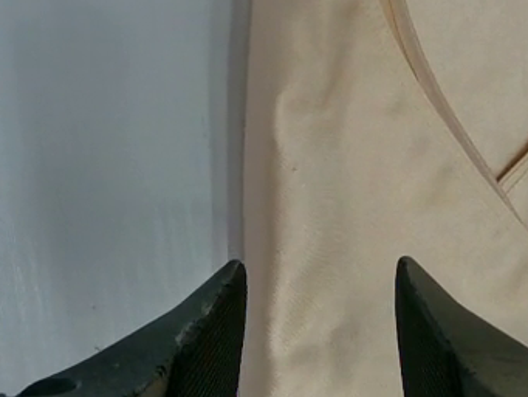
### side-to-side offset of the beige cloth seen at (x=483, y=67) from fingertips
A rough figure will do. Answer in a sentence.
In the left-right direction, the beige cloth seen at (x=483, y=67) is displaced from the claw by 7 centimeters right.

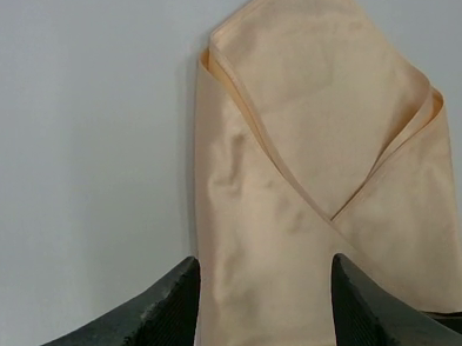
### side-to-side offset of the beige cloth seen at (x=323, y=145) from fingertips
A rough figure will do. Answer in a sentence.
In the left-right direction, the beige cloth seen at (x=323, y=145) is displaced from the claw by 5 centimeters right.

